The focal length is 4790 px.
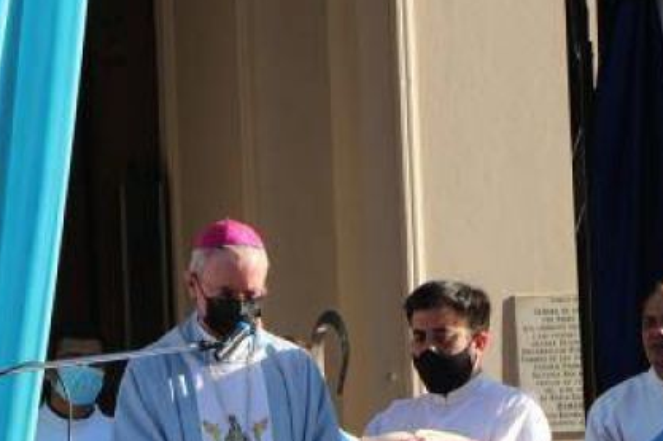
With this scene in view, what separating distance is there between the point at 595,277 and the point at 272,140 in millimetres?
4176

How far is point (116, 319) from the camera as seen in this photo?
24238mm

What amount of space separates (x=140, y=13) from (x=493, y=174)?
5.06 meters

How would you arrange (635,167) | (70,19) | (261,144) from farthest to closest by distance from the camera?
1. (261,144)
2. (635,167)
3. (70,19)

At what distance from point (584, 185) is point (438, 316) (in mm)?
3706

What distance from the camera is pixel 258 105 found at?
2237cm

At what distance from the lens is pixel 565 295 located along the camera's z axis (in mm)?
19783

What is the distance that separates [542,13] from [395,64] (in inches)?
27.8

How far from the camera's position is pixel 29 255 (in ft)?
43.1

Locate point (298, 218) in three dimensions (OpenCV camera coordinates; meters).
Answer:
(-0.16, -0.01, 22.28)

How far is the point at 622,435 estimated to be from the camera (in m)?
13.8

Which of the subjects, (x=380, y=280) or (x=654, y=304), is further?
(x=380, y=280)

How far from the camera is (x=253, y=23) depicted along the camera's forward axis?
22497 mm

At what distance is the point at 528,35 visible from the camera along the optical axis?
65.9 feet

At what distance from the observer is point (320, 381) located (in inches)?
527

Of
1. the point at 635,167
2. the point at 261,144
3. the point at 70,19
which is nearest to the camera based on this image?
the point at 70,19

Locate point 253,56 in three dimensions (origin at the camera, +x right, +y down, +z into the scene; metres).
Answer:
(-0.36, -0.77, 22.47)

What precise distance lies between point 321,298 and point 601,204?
12.1ft

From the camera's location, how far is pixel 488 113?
20188 mm

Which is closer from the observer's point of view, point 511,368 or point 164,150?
point 511,368

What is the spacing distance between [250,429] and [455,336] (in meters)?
0.64

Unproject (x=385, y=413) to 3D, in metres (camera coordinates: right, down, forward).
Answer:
(0.16, 0.57, 14.23)

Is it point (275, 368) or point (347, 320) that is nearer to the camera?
point (275, 368)
